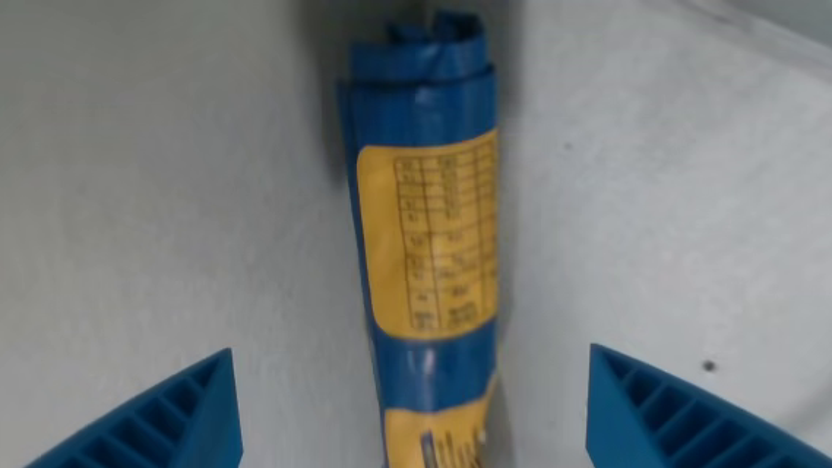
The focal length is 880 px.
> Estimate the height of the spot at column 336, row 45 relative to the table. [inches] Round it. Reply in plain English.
The spot at column 336, row 45 is 0 in above the table.
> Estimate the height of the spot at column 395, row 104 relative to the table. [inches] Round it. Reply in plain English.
The spot at column 395, row 104 is 1 in above the table.
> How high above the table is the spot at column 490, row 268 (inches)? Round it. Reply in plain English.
Measured up from the table, the spot at column 490, row 268 is at 1 in.
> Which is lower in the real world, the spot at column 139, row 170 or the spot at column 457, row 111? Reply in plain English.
The one that's lower is the spot at column 139, row 170.
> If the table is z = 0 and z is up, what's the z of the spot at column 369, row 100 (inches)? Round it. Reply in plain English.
The spot at column 369, row 100 is 1 in above the table.
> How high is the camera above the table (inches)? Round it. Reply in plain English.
The camera is 9 in above the table.
